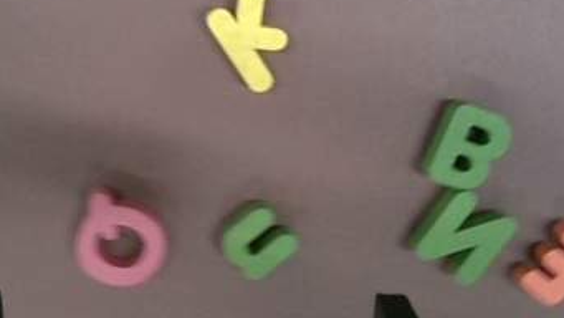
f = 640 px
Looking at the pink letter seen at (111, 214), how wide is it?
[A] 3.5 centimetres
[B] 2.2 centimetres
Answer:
A
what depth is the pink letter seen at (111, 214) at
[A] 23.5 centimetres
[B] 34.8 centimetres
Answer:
A
